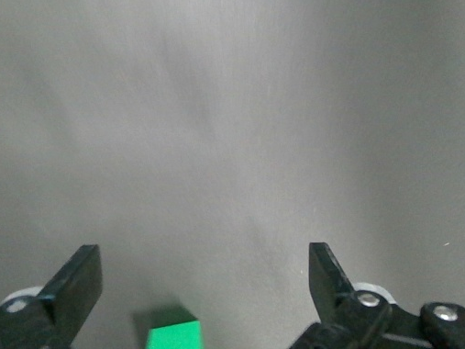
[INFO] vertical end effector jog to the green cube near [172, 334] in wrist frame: down 8.9 centimeters
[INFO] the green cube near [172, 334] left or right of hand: left
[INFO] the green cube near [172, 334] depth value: 25.1 centimeters
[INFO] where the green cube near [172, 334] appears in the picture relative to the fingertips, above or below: below
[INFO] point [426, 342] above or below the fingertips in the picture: below
